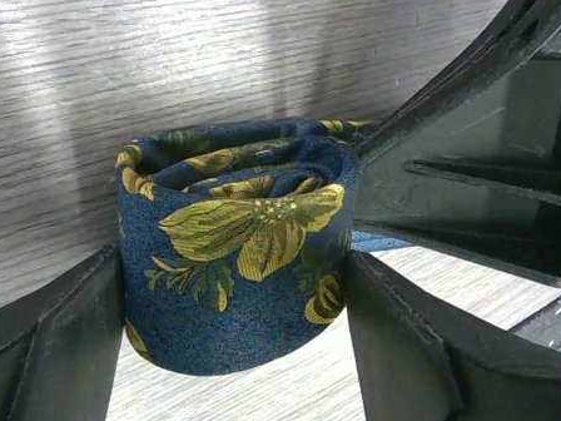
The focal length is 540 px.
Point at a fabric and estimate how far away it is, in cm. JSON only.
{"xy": [234, 189], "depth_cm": 12.1}
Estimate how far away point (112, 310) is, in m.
0.132
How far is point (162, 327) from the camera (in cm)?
12.5
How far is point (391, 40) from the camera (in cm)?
18.4
